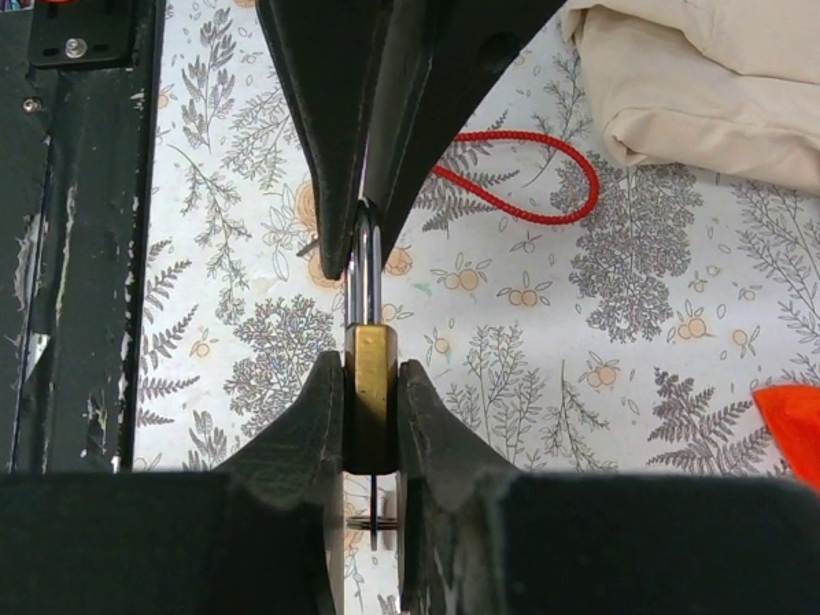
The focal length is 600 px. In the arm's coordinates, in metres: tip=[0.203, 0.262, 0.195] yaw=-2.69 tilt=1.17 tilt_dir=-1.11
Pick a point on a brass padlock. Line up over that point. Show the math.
Brass padlock: pixel (370, 374)
Spot straight below the gripper: (375, 371)
Gap right in the picture ≈ 0.001 m
Gap up in the picture ≈ -0.005 m
Picture right, in the arm's axes = (cos(yaw), sin(yaw)) = (cos(-2.69), sin(-2.69)) = (-0.900, -0.436)
Picture up, in the arm's axes = (-sin(yaw), cos(yaw)) = (0.436, -0.900)
Move = gap right × picture right + gap up × picture up = 0.001 × (-0.900, -0.436) + (-0.005) × (0.436, -0.900) = (-0.003, 0.004) m
Target = tip + move = (0.203, 0.262) + (-0.003, 0.004) = (0.200, 0.266) m
Distance to move = √((-0.003)² + 0.004²) = 0.005 m
Lined up before moving (within 0.02 m)? 0.005 < 0.02, so yes
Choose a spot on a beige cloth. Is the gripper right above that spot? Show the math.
Beige cloth: pixel (779, 88)
Spot straight below the gripper: (375, 371)
Gap right in the picture ≈ 0.215 m
Gap up in the picture ≈ 0.177 m
Picture right, in the arm's axes = (cos(yaw), sin(yaw)) = (cos(-2.69), sin(-2.69)) = (-0.900, -0.436)
Picture up, in the arm's axes = (-sin(yaw), cos(yaw)) = (0.436, -0.900)
Move = gap right × picture right + gap up × picture up = 0.215 × (-0.900, -0.436) + 0.177 × (0.436, -0.900) = (-0.116, -0.253) m
Target = tip + move = (0.203, 0.262) + (-0.116, -0.253) = (0.087, 0.009) m
Distance to move = √((-0.116)² + (-0.253)²) = 0.278 m
Lined up (within 0.02 m)? 0.278 ≥ 0.02, so no
